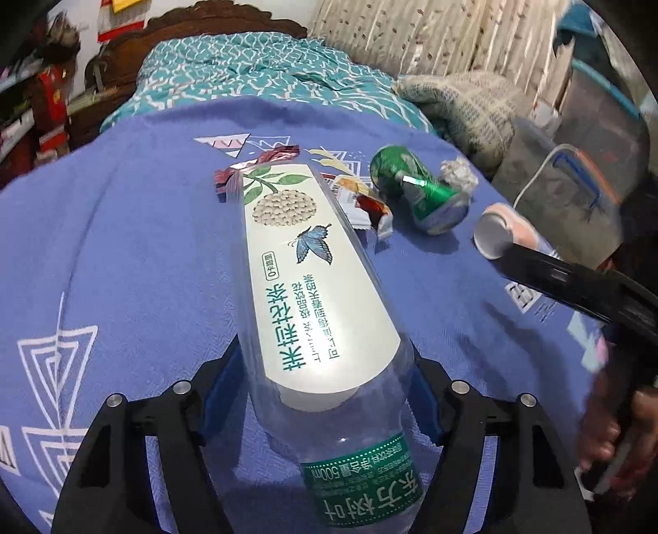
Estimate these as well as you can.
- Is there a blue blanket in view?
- yep
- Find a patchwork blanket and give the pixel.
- not in frame
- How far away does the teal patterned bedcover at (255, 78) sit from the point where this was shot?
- 26.9 in
